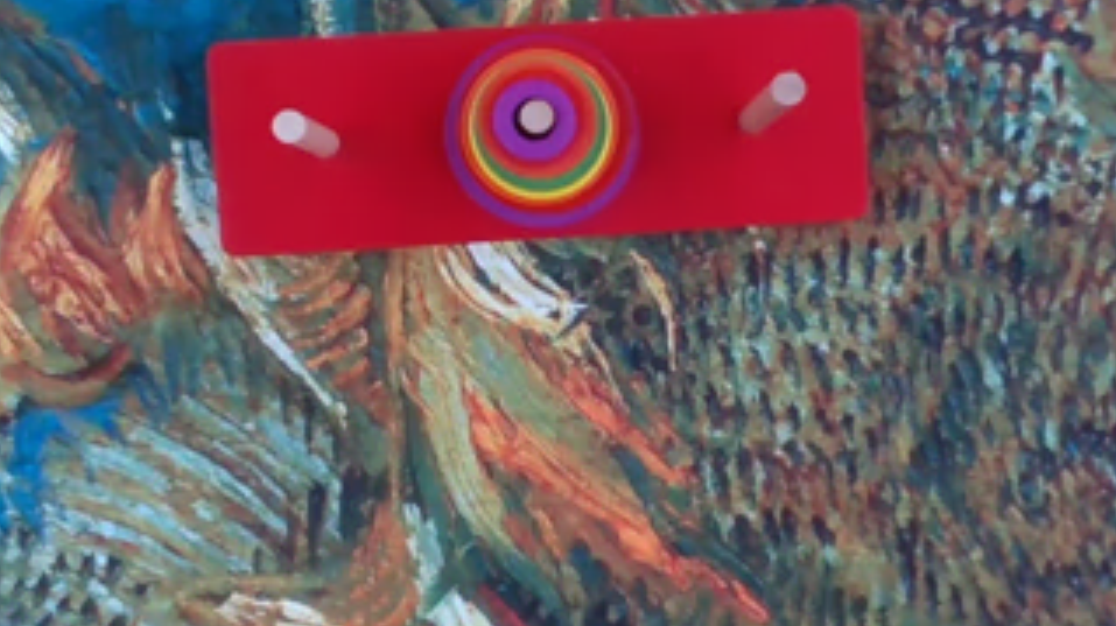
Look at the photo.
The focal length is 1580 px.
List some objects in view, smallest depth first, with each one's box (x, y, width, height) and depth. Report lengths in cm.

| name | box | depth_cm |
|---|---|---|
| colorful ring stack | [448, 38, 192, 189] | 37.3 |
| red peg board | [206, 7, 662, 248] | 42.7 |

